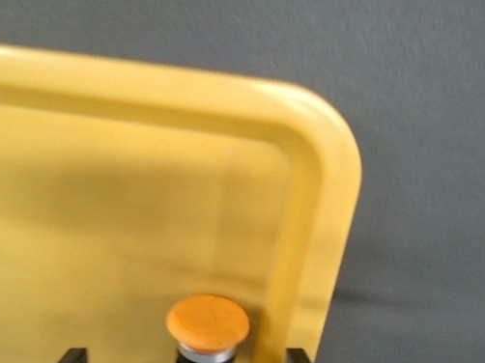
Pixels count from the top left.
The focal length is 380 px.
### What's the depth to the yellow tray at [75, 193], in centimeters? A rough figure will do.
19 centimeters

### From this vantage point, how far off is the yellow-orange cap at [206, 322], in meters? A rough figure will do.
0.17 meters

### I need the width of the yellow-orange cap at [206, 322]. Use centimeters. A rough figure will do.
4 centimeters

